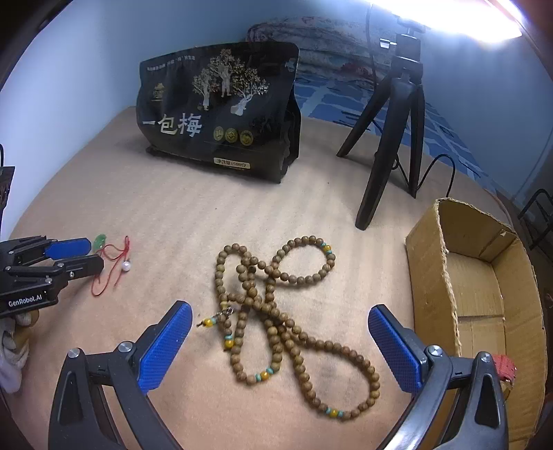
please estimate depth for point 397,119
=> about 14.7 centimeters
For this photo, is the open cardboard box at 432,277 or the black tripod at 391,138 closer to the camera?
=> the open cardboard box
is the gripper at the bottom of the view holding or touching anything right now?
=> No, its blue-padded jaws are open and empty.
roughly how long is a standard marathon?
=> A standard marathon is about 42.2 km, or 26.2 miles.
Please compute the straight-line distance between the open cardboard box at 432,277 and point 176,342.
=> about 16.1 centimeters
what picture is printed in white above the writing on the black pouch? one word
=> Trees
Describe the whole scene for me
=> A string of brown beads lies in loops on a beige table, with a black printed pouch and a black tripod behind it. An open cardboard box stands on the right, and a red cord with a white bead is on the left near another black gripper. The blue-padded jaws of the camera's own gripper are open at the bottom of the view.
